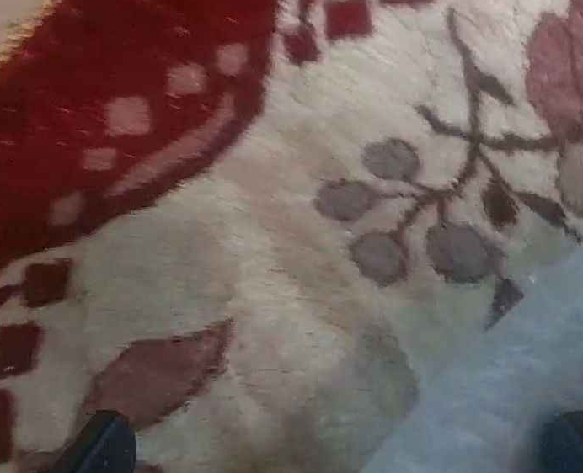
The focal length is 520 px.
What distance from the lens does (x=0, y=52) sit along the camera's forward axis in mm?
226

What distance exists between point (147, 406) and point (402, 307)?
0.091 m

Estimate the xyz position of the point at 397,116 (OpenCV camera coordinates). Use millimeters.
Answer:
(49, -57, 234)

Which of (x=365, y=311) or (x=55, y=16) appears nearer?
(x=365, y=311)

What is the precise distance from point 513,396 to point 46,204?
192 mm

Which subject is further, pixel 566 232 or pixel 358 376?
pixel 566 232

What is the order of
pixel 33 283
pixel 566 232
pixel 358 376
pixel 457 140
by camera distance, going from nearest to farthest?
pixel 358 376 → pixel 33 283 → pixel 566 232 → pixel 457 140

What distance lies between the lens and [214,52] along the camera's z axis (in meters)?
0.246

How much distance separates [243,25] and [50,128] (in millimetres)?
107

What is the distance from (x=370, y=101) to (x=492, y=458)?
0.175m

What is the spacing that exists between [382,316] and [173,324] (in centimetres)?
7.1

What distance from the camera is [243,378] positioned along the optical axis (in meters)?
0.159

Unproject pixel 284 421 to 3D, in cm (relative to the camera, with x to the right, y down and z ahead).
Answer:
(-0.3, 5.6, 15.1)

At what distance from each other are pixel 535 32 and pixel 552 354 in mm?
161

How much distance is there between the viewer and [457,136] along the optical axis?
22.9 cm

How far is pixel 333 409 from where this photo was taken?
0.153 metres

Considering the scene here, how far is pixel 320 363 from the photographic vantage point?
16.2 cm

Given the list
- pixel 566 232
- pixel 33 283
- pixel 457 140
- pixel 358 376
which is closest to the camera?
pixel 358 376

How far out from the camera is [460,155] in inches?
8.88

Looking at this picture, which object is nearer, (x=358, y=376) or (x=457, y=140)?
(x=358, y=376)

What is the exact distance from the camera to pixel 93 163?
0.221m

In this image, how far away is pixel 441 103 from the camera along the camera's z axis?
231mm

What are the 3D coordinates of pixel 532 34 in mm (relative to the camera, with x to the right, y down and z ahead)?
(109, -96, 208)
